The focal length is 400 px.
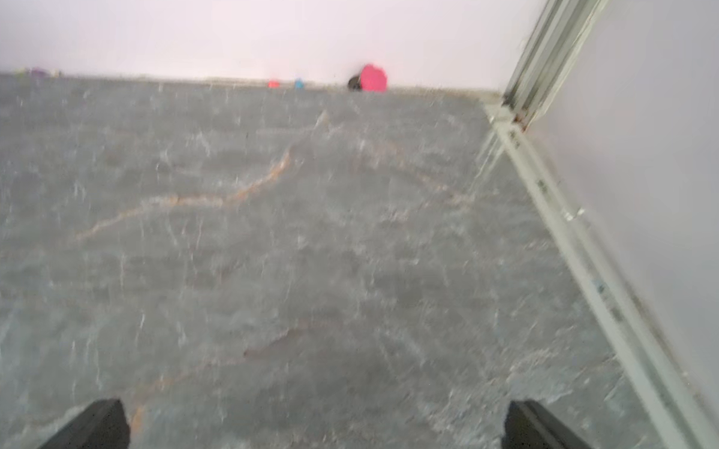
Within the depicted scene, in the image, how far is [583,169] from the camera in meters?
0.42

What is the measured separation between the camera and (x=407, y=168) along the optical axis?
373 millimetres

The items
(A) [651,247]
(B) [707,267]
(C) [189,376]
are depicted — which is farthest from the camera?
(A) [651,247]

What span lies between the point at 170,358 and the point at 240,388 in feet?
0.15

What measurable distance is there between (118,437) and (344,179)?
0.894 feet

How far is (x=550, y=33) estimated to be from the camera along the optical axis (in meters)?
0.43

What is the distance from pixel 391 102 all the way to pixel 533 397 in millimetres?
280

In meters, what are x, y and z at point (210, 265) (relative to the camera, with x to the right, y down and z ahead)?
(-0.105, 0.026, 0.273)

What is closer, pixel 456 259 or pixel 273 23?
pixel 456 259

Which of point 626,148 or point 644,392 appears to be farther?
point 626,148

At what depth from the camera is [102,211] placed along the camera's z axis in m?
0.28

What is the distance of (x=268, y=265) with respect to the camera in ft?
0.93

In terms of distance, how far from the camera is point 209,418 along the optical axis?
219 mm

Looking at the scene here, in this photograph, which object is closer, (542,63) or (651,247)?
(651,247)

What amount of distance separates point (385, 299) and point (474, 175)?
0.524 ft

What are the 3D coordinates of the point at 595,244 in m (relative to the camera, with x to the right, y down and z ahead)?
(0.195, 0.014, 0.369)

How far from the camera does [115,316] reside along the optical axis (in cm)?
23.8

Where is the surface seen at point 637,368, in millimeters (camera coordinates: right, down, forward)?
(182, 88, 300)

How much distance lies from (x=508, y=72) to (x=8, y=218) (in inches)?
19.04

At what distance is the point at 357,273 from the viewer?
0.29 m

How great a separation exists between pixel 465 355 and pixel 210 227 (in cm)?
19.5

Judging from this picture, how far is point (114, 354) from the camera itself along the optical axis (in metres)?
0.23

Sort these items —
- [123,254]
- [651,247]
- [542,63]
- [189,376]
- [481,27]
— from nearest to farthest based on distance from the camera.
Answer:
[189,376], [123,254], [651,247], [481,27], [542,63]
